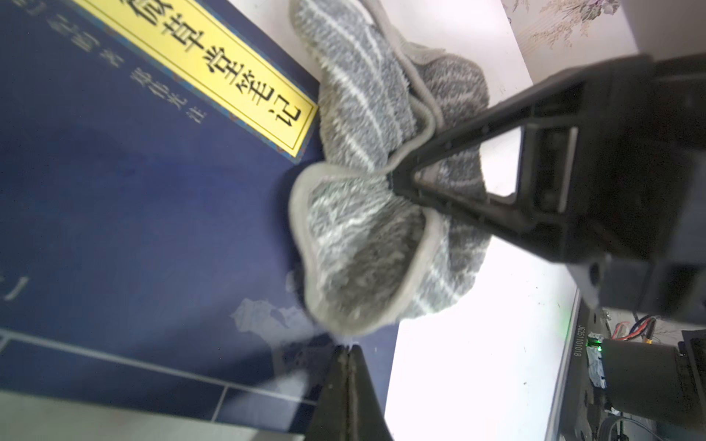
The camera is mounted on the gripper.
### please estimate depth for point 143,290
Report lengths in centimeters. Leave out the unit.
7.1

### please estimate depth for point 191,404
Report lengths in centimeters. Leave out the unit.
7.3

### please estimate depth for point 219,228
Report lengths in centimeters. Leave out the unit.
8.5

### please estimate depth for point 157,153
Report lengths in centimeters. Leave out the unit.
7.8

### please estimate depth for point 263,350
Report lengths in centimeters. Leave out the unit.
8.6

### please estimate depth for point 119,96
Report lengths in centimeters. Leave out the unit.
7.5

